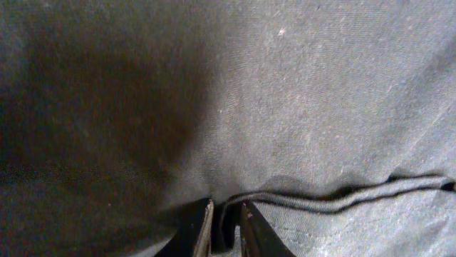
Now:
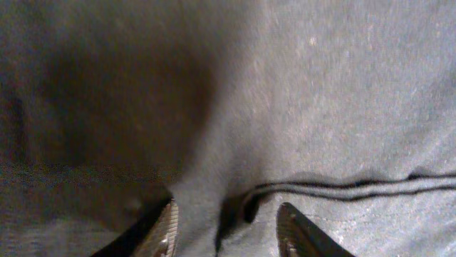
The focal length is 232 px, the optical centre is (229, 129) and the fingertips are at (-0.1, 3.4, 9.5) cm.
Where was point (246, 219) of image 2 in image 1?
[226, 241]
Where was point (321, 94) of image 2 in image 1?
[295, 92]
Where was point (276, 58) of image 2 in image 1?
[241, 52]
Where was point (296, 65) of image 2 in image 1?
[265, 59]
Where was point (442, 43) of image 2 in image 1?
[414, 38]
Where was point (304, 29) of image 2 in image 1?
[272, 19]
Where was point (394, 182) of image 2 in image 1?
[375, 186]
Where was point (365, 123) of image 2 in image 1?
[343, 124]
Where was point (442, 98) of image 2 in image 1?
[417, 96]
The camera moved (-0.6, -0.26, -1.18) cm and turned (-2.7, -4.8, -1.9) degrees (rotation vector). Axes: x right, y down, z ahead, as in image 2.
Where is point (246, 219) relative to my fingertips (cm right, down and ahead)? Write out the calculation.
Match in image 1: (226, 241)
Lens distortion: small
Without the rotation = (226, 241) rotated by (2.7, 4.8, 1.9) degrees = (242, 228)
Shift in y = 228 - 219 = 9 px, too small to triangulate
Depth by eye ≈ 11.2 cm
Right of the camera = (x - centre x) · depth / focal length = (246 - 229) · 11.2 / 232 = 0.8 cm
Down from the camera = (y - centre y) · depth / focal length = (219 - 129) · 11.2 / 232 = 4.3 cm
From the fingertips = (right, down, depth) - fingertips = (0.8, 4.3, 11.2) - (-0.1, 3.4, 9.5) = (0.9, 0.9, 1.7) cm
Between the fingers? maybe
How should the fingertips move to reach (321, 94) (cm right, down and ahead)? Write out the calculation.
Match in image 1: (295, 92)
Lens distortion: small
Without the rotation = (295, 92) rotated by (2.7, 4.8, 1.9) degrees = (319, 82)
Shift in y = 82 - 94 = -12 px
Pixels from centre = 82 - 129 = -47 px
Depth = (focal length · move down - pixels from centre · move ahead) / shift = (232 · (-0.26) - (-47) · (-1.18)) / (-12) = (-60.32 - 55.46) / (-12) = -115.78 / (-12) = 9.6 cm
Right of the camera = (x - centre x) · depth / focal length = (321 - 229) · 9.6 / 232 = 3.8 cm
Down from the camera = (y - centre y) · depth / focal length = (94 - 129) · 9.6 / 232 = -1.4 cm
From the fingertips = (right, down, depth) - fingertips = (3.8, -1.4, 9.6) - (-0.1, 3.4, 9.5) = (3.9, -4.8, 0.1) cm
Between the fingers? no
